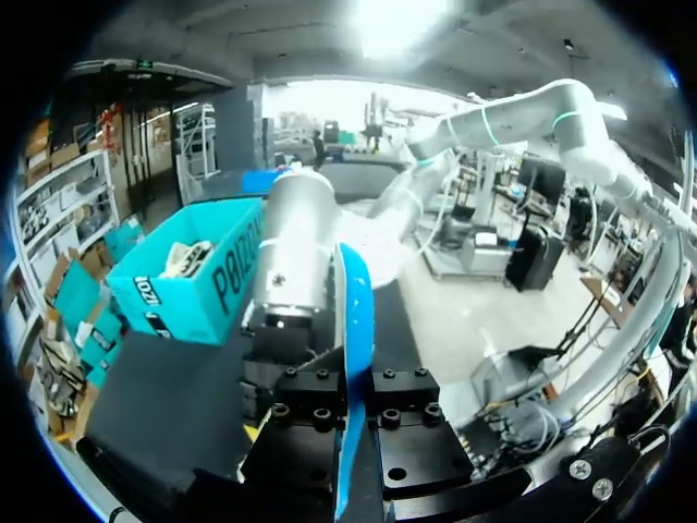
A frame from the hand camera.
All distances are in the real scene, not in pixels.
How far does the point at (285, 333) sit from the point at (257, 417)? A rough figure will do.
12 cm

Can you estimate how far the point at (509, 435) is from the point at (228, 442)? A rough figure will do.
109 cm

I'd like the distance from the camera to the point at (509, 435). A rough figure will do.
64 cm

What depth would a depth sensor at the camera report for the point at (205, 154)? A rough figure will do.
285 cm

